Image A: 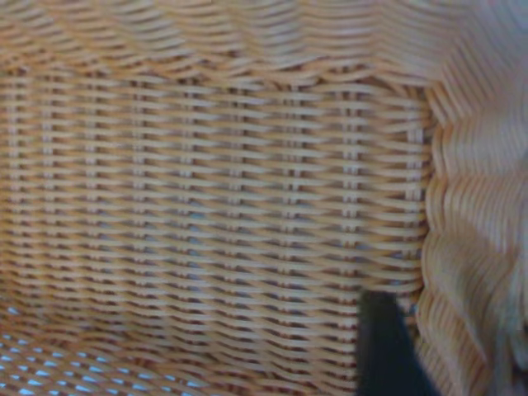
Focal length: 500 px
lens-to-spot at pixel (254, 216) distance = 8.1 inches
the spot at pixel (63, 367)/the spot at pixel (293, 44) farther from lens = the spot at pixel (63, 367)
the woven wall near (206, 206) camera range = 8.4 inches
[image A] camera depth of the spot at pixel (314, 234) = 7.8 inches
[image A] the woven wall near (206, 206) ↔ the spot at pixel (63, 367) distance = 4.0 inches
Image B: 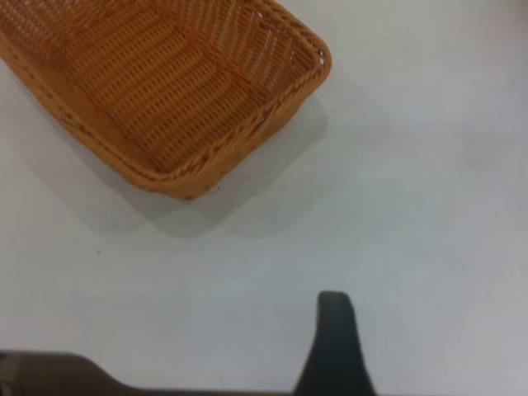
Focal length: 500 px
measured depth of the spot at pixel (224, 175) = 17.9 inches
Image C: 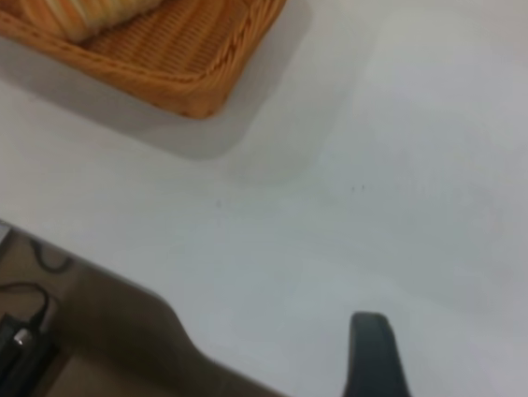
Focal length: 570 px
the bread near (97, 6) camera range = 18.7 inches
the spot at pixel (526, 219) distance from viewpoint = 17.5 inches
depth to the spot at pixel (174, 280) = 16.6 inches
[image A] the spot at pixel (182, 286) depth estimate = 8.8 inches
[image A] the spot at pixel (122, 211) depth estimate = 9.0 inches
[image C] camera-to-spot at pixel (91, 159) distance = 18.3 inches
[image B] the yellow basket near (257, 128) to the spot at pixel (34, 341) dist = 9.6 inches
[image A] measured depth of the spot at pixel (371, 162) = 7.2 inches
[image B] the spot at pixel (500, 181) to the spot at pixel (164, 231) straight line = 12.1 inches
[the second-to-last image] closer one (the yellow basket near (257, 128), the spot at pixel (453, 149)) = the yellow basket near (257, 128)
